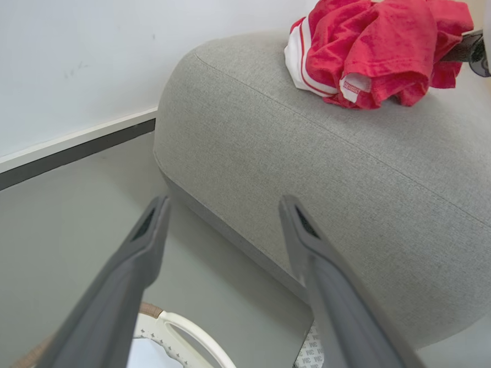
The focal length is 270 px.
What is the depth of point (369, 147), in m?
0.315
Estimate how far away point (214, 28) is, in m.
0.739
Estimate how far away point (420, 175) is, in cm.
29.6
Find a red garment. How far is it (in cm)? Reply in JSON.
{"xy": [366, 49], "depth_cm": 29.5}
